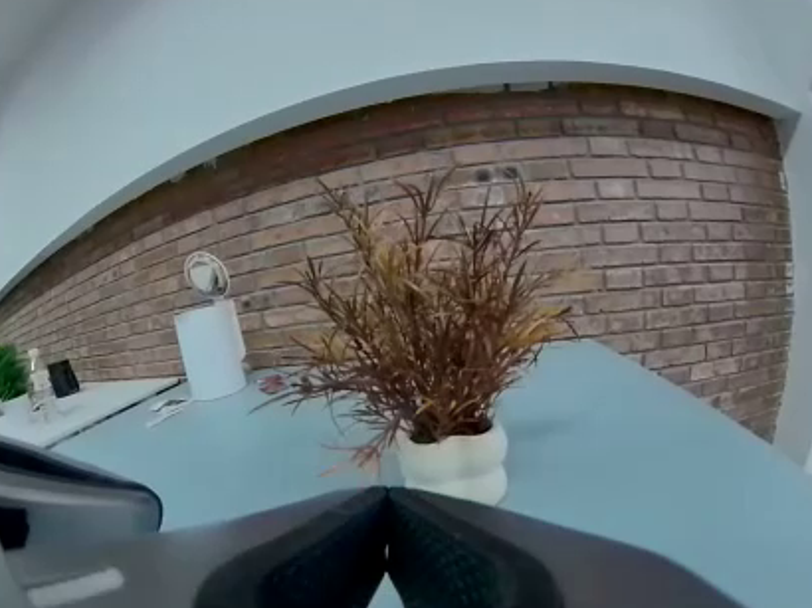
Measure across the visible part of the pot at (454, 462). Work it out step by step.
True size ≈ 8.7 cm
Edge pixels: (397, 464), (504, 464)
Size in the image = 504 − 397 = 107 px
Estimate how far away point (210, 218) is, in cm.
79.8
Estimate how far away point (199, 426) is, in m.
0.48
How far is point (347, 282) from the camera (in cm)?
76.7
